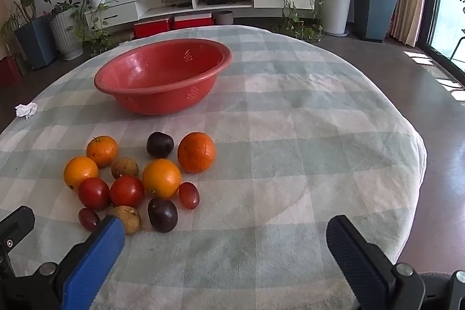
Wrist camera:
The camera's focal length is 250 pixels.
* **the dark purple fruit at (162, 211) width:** 0.9 in
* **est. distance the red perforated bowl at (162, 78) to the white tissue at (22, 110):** 11.3 in
